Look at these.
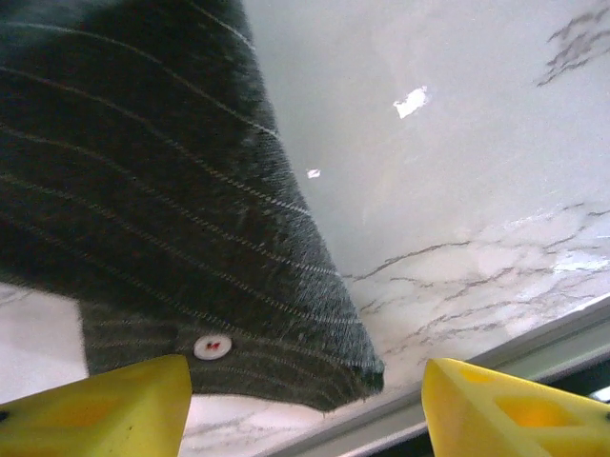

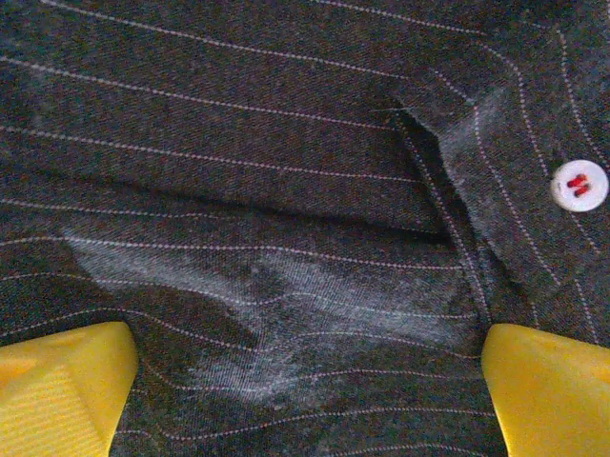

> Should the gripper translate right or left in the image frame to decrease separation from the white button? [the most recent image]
right
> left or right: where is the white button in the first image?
left
